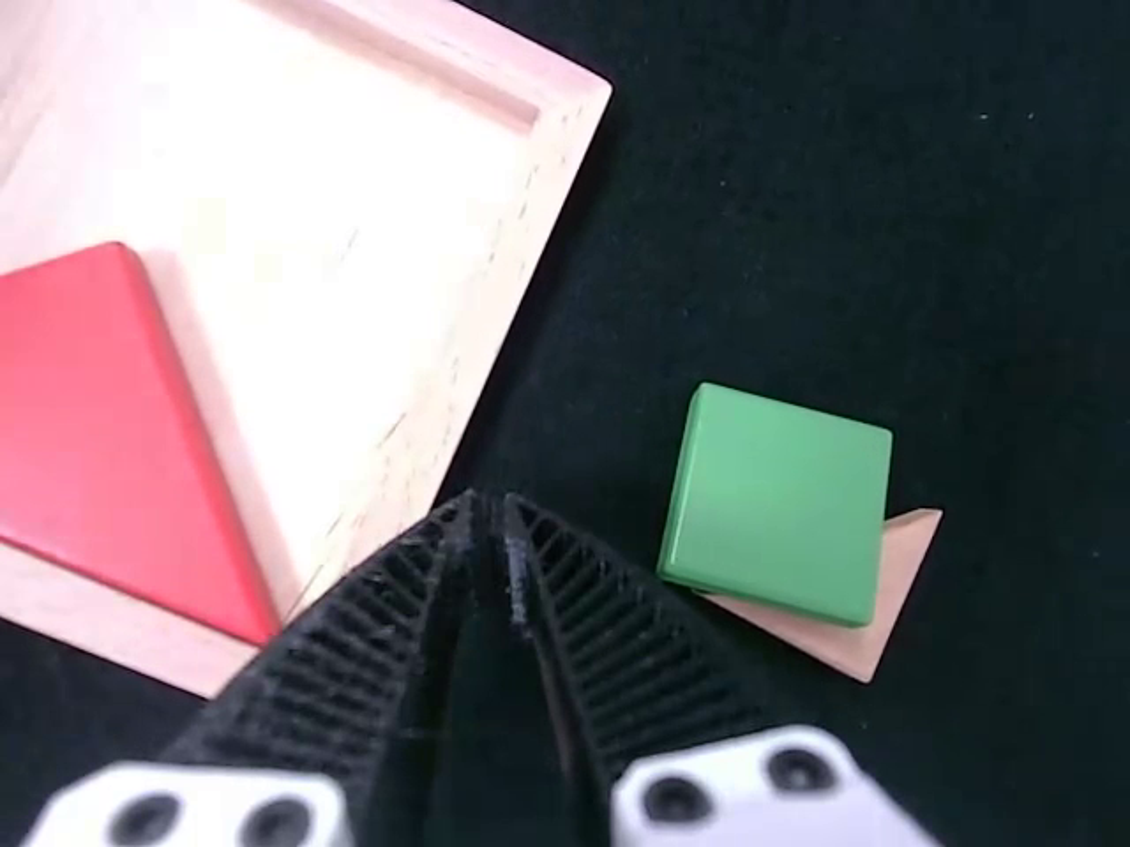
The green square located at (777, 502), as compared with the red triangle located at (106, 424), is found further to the right in the image.
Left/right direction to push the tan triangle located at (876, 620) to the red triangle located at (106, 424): left.
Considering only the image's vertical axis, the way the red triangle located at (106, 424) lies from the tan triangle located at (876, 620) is up.
